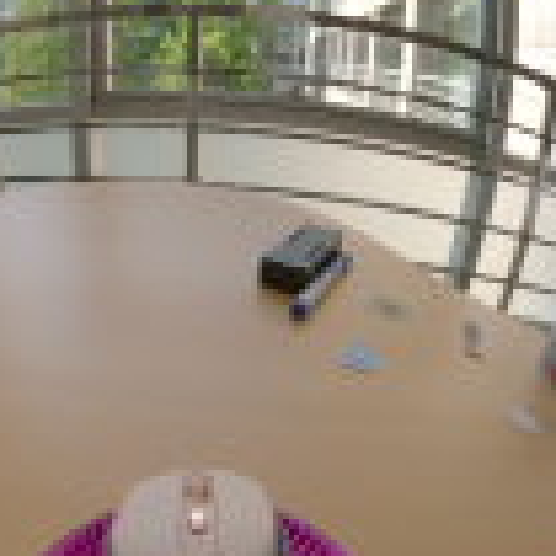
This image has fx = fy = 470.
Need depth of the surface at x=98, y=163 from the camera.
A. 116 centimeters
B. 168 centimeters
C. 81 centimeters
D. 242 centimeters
B

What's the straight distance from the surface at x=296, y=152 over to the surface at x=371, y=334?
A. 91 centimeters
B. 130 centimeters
B

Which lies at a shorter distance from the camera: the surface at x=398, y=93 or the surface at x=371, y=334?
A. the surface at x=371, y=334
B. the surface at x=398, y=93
A

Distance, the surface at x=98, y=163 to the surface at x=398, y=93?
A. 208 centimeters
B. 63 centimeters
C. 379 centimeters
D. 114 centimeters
D

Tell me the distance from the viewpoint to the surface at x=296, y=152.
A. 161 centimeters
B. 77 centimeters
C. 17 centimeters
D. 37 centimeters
A

